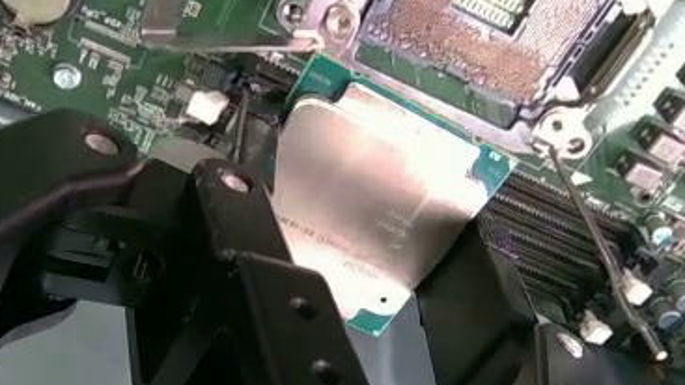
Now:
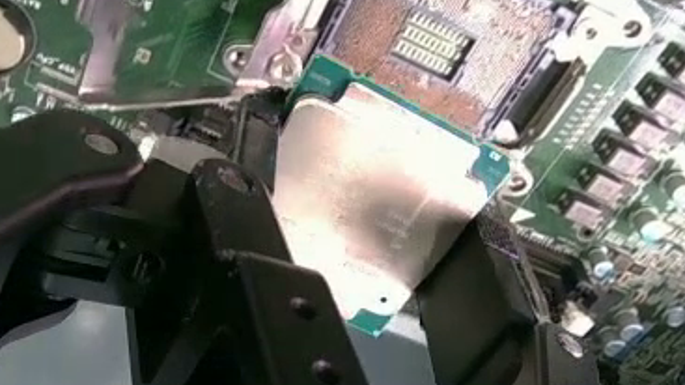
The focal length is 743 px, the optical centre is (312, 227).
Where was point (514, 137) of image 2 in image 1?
[575, 95]
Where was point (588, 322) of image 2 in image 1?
[646, 290]
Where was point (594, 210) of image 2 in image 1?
[655, 172]
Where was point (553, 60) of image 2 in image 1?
[620, 13]
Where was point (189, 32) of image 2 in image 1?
out of view
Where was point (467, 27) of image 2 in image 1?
out of view
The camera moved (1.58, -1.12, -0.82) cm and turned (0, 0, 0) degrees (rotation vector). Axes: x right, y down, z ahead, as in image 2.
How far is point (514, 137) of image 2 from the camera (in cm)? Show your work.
Same point in image 1: (575, 95)
Lens distortion: small
With the camera's turn undone = (575, 95) rotated by (0, 0, 0) degrees = (575, 95)
Shift in x = 575 − 514 = 61 px
Pixels from centre = 575 − 312 = 263 px
Depth = (focal length × move right − pixels from centre × move ahead) / shift = (743 × 1.58 − 263 × (-0.82)) / 61 = (1173.94 − (-215.66)) / 61 = 1389.6 / 61 = 22.8 cm
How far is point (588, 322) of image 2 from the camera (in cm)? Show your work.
Same point in image 1: (646, 290)
Lens distortion: small
With the camera's turn undone = (646, 290) rotated by (0, 0, 0) degrees = (646, 290)
Shift in x = 646 − 588 = 58 px
Pixels from centre = 646 − 312 = 334 px
Depth = (focal length × move right − pixels from centre × move ahead) / shift = (743 × 1.58 − 334 × (-0.82)) / 58 = (1173.94 − (-273.88)) / 58 = 1447.82 / 58 = 25.0 cm
